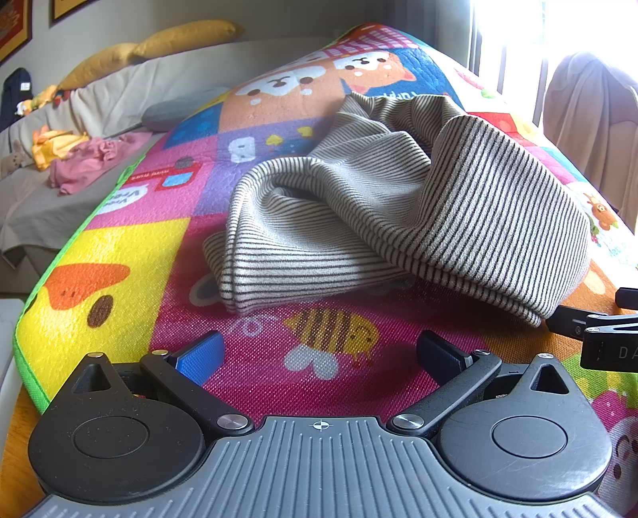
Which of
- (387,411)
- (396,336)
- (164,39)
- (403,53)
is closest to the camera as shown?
(387,411)

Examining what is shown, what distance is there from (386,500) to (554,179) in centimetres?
19.8

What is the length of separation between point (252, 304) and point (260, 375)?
0.041 meters

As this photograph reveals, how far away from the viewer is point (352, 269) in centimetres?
17.0

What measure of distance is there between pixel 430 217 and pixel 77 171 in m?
0.867

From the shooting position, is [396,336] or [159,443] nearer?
[159,443]

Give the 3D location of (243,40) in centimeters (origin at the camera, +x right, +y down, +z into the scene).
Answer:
(-32.9, -95.5, 100.1)

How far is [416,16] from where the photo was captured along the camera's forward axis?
636mm

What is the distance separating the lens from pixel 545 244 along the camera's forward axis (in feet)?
0.466

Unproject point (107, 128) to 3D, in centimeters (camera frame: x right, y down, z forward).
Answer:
(-93.3, -59.0, 97.4)

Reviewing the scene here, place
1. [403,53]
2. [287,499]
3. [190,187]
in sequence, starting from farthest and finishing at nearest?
[403,53] > [190,187] > [287,499]

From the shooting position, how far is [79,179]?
22.88 inches

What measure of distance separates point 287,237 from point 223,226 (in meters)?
0.087

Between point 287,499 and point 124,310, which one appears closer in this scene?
point 287,499

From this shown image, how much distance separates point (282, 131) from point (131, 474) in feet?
1.357

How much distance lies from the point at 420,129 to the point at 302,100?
187mm

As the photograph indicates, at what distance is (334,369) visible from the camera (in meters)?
0.151

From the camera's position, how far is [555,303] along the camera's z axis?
0.143 metres

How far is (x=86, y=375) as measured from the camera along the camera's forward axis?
7.1 centimetres

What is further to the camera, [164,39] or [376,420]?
[164,39]

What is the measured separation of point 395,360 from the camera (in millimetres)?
153

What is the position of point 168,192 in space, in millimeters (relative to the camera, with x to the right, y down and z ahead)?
(-174, -81, 309)

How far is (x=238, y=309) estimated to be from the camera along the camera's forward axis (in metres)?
0.165
